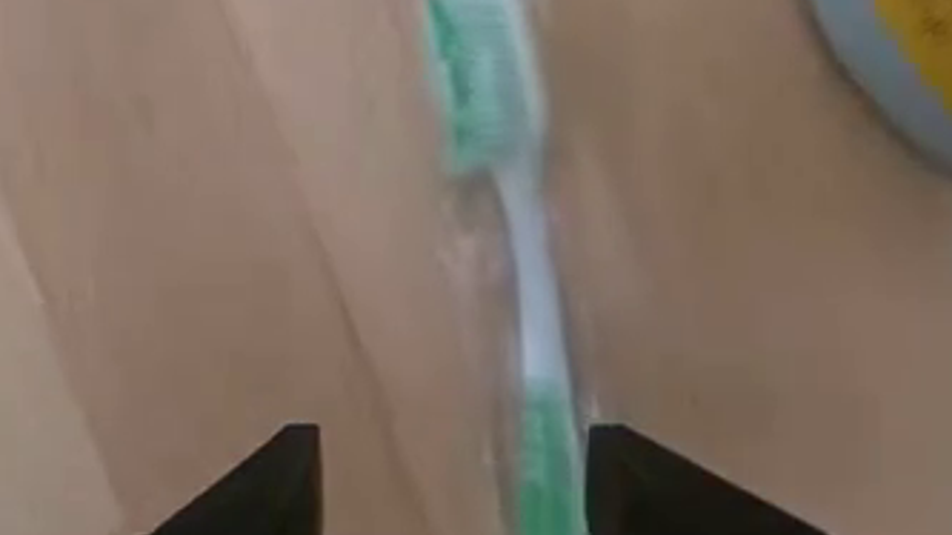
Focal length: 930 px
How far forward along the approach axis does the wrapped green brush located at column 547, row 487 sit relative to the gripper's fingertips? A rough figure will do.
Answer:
around 3 centimeters
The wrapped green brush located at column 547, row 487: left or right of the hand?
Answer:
right
